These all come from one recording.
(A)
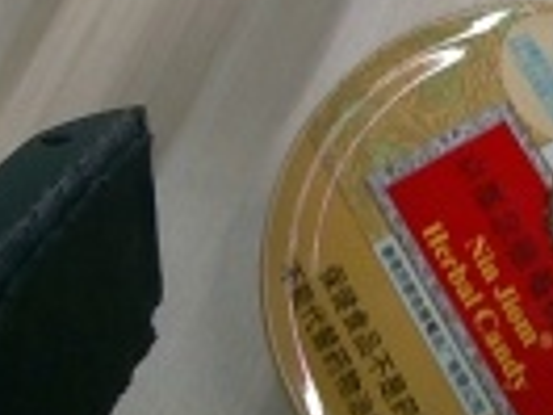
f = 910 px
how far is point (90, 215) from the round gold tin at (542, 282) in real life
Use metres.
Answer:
0.057 m
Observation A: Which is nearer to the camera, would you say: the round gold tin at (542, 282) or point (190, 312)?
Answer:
The round gold tin at (542, 282)
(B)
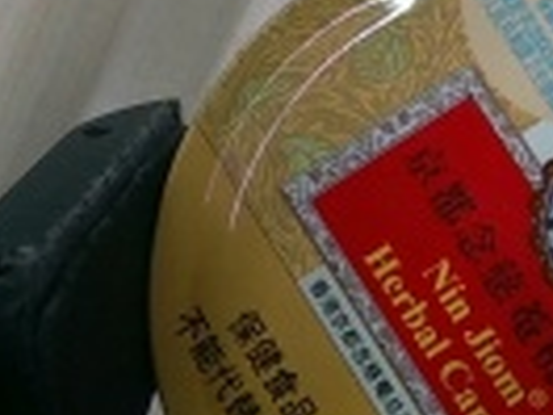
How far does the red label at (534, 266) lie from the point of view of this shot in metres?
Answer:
0.076 m
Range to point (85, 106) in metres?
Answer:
0.136 m
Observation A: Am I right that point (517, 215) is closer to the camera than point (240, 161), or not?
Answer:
Yes
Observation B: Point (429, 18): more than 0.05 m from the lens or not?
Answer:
Yes
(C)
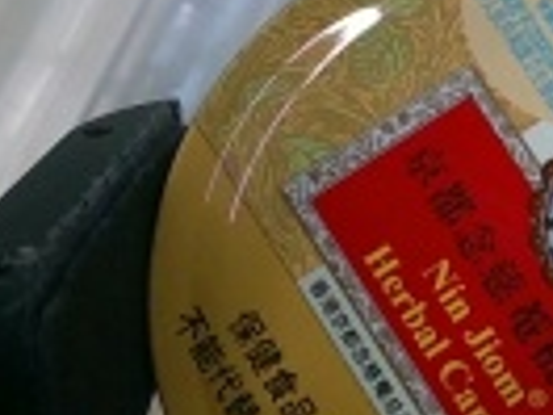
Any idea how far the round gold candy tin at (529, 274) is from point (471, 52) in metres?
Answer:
0.020 m
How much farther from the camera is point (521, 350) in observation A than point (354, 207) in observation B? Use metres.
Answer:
0.030 m
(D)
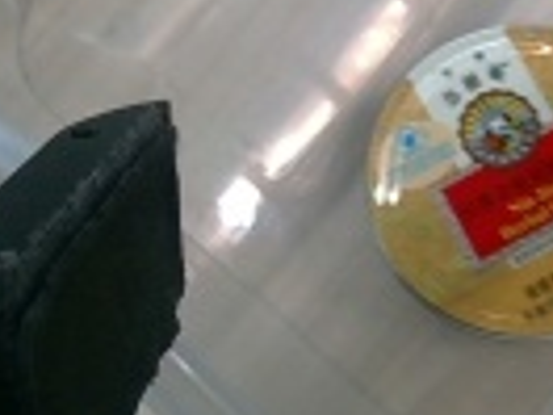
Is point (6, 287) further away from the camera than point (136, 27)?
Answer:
No
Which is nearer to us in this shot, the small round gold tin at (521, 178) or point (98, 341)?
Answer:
Point (98, 341)
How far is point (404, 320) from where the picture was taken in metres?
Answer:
0.222 m
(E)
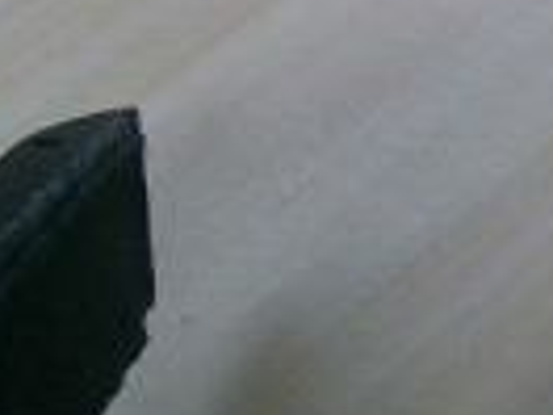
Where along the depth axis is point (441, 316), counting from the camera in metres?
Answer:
0.122 m
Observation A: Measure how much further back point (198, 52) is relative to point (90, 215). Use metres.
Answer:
0.066 m
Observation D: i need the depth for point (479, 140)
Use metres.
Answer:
0.196 m
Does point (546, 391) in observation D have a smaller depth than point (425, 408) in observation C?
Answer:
No
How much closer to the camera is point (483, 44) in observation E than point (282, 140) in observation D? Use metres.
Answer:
0.103 m
